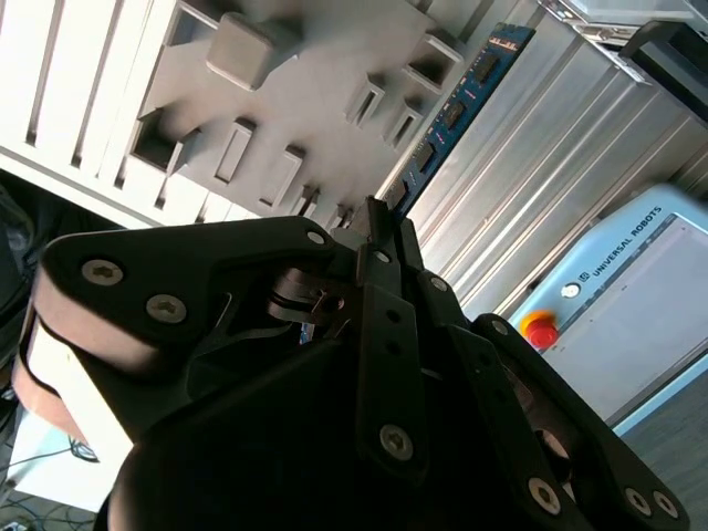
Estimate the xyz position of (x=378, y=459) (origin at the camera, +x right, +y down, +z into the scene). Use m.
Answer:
(0.004, 0.029, 0.065)

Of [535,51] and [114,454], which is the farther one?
[535,51]

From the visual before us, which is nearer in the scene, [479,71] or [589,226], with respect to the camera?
[479,71]

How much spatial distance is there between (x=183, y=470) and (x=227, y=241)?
0.05 m

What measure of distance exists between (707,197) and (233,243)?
0.47 meters

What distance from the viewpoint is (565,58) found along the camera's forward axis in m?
0.34

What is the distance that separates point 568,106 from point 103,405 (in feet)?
1.31

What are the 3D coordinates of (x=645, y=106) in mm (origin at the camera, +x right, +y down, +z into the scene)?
(245, -130, 363)

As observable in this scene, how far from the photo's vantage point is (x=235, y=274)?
0.10 metres

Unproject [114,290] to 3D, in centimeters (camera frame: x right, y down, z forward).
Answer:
(-4.0, 0.5, 7.4)

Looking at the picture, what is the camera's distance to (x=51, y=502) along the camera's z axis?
1.89 metres

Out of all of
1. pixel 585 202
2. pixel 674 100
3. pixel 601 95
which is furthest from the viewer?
pixel 585 202

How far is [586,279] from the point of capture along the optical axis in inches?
16.19

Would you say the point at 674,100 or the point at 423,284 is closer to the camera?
the point at 423,284

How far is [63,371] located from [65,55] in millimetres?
377

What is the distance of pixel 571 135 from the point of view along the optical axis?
0.38m

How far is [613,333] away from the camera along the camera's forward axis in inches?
17.84

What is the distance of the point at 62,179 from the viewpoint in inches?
15.99

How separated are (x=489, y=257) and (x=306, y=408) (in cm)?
39.7

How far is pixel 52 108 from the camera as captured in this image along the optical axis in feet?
1.22

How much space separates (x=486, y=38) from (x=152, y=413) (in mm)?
360

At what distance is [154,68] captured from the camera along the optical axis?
350 millimetres

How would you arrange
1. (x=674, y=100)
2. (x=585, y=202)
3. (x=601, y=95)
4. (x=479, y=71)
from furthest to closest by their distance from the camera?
(x=585, y=202) > (x=601, y=95) > (x=674, y=100) > (x=479, y=71)
